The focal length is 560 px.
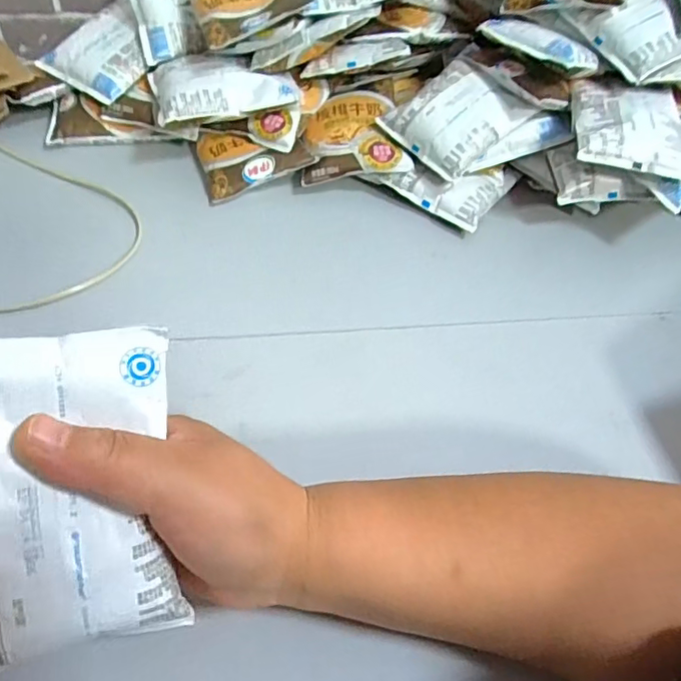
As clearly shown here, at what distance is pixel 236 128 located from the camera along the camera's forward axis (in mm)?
518

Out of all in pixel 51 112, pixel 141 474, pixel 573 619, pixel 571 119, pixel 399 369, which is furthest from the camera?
pixel 51 112

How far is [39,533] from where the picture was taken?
20.5 cm

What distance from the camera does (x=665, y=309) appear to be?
1.464 feet

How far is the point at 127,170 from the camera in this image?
522mm

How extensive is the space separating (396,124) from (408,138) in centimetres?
1.8

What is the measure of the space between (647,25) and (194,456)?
49.9 cm

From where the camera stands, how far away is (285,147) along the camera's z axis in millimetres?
501

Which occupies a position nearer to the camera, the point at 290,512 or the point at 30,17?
the point at 290,512

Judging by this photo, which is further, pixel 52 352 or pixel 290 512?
pixel 290 512

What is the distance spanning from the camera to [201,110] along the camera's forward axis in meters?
0.479

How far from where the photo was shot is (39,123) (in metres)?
0.534

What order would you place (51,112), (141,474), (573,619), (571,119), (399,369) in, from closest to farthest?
1. (141,474)
2. (573,619)
3. (399,369)
4. (571,119)
5. (51,112)

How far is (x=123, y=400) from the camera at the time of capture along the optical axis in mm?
218

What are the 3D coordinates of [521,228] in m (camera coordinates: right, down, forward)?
(0.165, -0.102, 0.513)

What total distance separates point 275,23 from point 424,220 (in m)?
0.210

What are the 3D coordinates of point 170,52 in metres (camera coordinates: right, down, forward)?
(-0.159, -0.270, 0.527)

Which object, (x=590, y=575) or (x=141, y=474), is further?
(x=590, y=575)

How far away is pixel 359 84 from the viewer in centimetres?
54.2

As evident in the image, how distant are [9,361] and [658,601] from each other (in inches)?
10.55

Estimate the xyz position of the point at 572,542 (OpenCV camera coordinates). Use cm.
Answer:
(9.7, 8.5, 23.6)

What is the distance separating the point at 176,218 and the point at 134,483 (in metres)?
0.348

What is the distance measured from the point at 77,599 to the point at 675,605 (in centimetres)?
23.2
